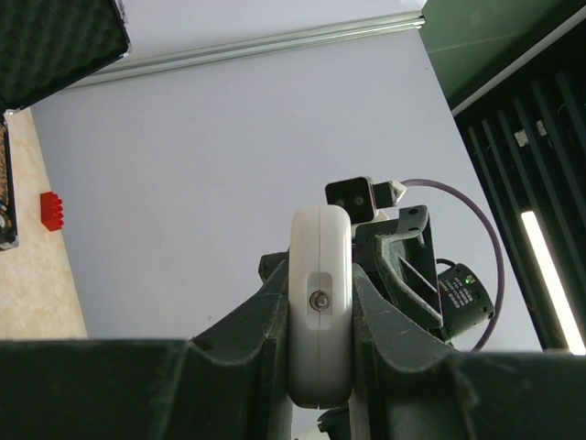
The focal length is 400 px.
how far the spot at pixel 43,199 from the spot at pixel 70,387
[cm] About 80.7 cm
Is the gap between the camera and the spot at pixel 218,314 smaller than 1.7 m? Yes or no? Yes
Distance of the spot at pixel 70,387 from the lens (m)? About 0.034 m
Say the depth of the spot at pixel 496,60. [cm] About 212.8 cm
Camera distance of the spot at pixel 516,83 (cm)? About 214.7 cm
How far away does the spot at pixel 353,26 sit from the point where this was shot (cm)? About 97.6 cm
